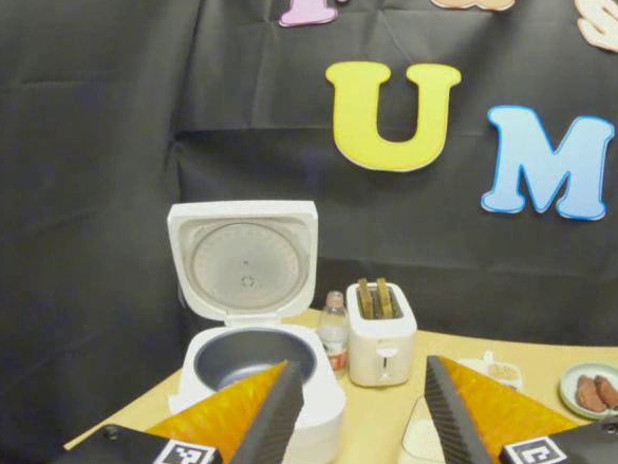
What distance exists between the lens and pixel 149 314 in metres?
1.065

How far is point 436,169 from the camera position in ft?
2.625

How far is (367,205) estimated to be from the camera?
90.7cm

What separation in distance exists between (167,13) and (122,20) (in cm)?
20.7

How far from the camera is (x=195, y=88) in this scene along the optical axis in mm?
1060

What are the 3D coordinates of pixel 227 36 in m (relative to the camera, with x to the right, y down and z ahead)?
(-0.314, -0.763, 0.977)

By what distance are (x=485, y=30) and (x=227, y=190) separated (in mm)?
954

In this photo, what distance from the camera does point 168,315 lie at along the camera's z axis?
1148 millimetres

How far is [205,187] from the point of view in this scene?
112.8 centimetres

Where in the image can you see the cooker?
[259,363]

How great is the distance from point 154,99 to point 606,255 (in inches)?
58.77

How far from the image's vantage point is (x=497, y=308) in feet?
2.734

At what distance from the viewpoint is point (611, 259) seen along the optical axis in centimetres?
65.8

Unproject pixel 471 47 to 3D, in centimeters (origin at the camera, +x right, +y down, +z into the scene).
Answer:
(40.1, -54.4, 67.2)

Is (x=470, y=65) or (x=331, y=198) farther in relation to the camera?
(x=331, y=198)

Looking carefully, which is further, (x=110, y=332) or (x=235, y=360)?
(x=110, y=332)

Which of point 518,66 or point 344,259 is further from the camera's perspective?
point 344,259

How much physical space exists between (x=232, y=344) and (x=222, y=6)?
1250 mm
